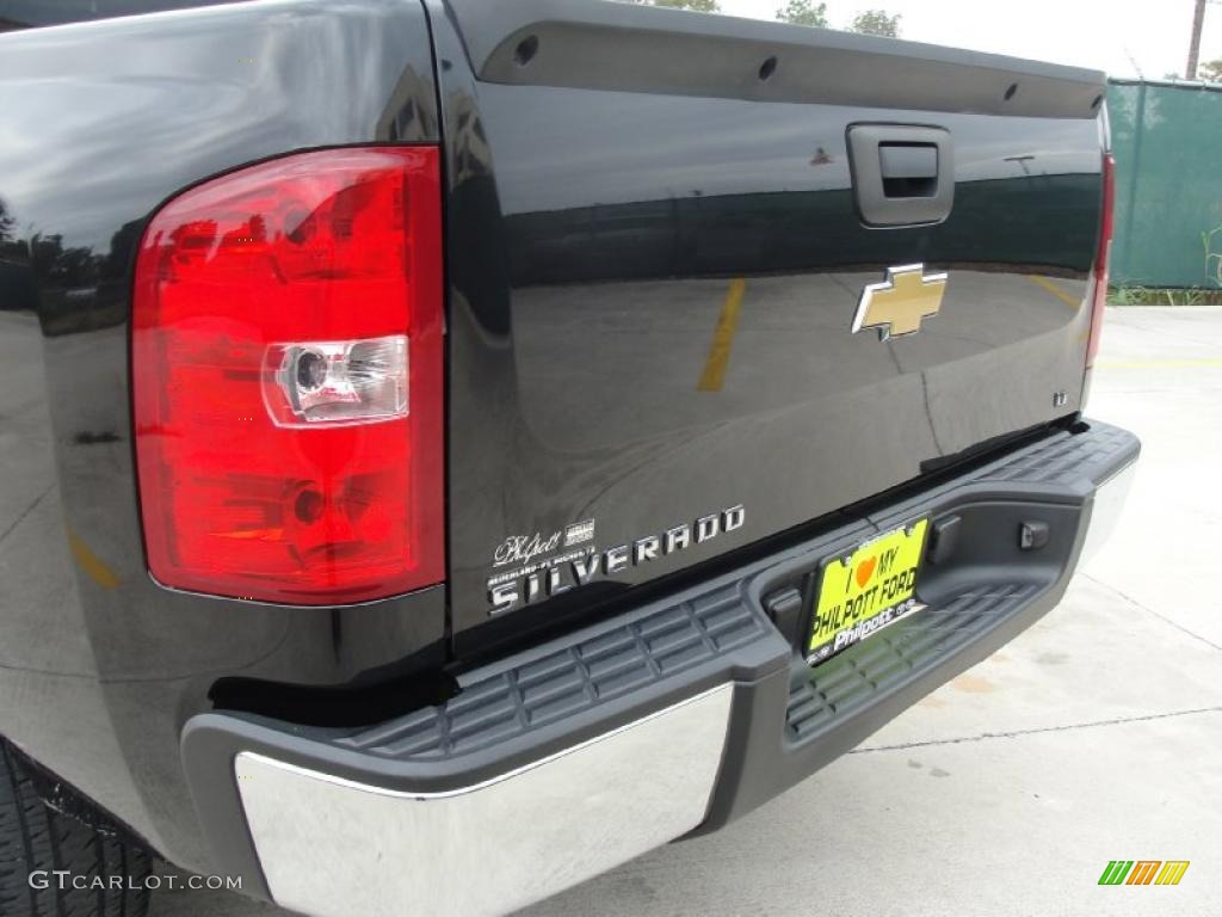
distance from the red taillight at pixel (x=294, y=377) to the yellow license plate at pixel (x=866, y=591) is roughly 1.03 metres
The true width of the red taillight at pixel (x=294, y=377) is 0.32 metres.
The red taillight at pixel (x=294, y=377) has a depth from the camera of 1.73 metres.
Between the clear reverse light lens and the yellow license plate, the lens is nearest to the clear reverse light lens.
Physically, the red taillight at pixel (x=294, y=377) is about 0.47 metres in length.
